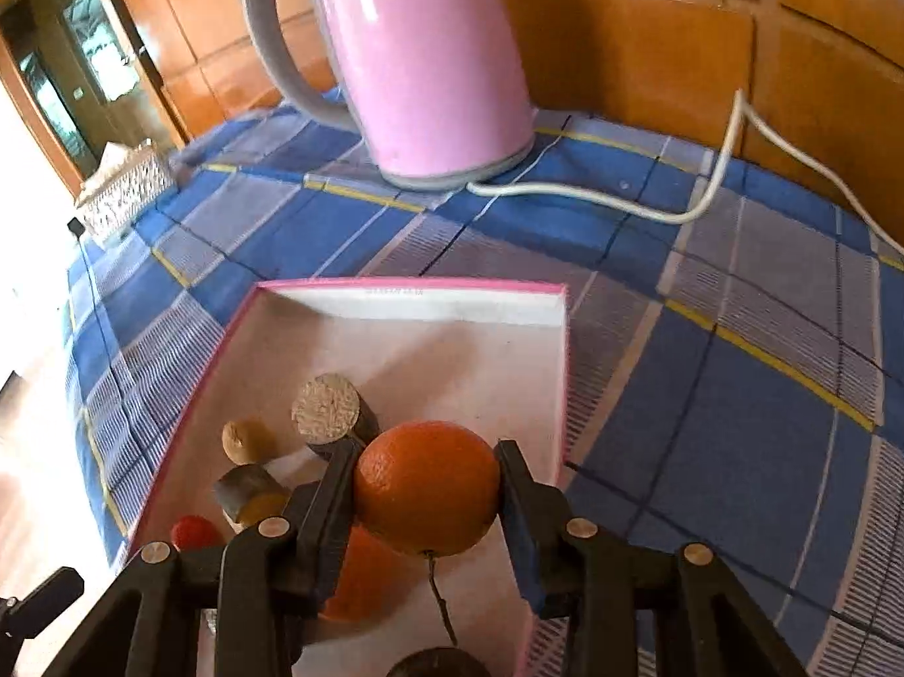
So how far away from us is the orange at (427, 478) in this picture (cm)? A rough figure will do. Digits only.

9

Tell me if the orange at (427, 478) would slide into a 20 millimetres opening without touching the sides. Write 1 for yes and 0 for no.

0

